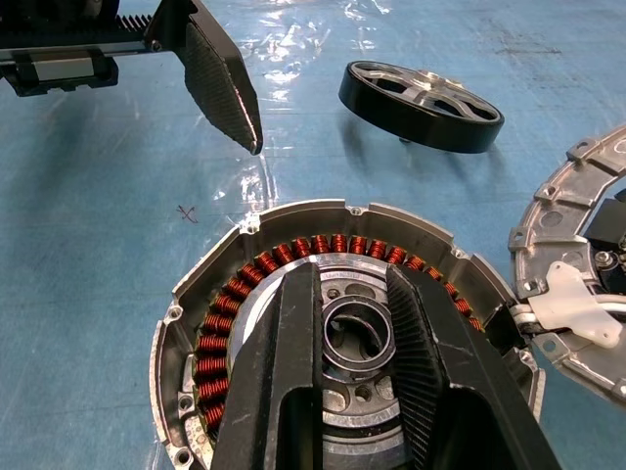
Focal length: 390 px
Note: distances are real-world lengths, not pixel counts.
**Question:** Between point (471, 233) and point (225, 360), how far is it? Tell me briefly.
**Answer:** Roughly 11.8cm in a straight line.

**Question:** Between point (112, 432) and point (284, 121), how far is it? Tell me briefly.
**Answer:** Roughly 16.6cm in a straight line.

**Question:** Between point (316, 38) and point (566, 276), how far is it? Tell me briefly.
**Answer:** Roughly 25.9cm in a straight line.

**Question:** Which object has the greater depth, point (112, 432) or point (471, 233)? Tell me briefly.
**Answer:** Point (471, 233) is farther.

